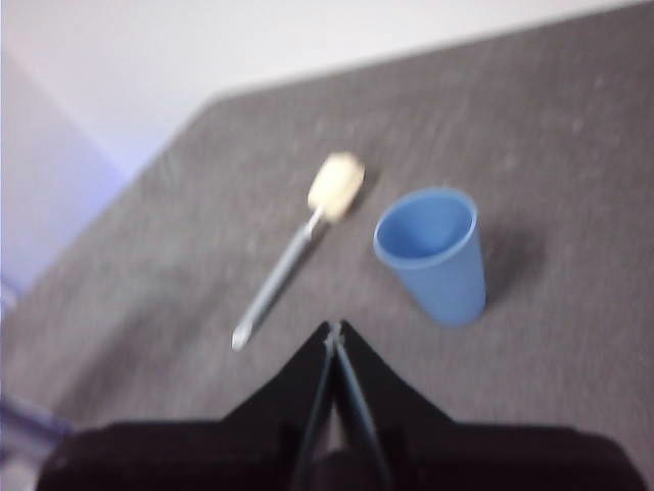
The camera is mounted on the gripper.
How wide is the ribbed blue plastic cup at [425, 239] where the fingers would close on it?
Approximately 7.5 cm.
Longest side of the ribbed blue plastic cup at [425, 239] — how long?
11.6 cm.
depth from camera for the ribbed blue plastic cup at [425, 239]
It's roughly 41.9 cm from the lens.
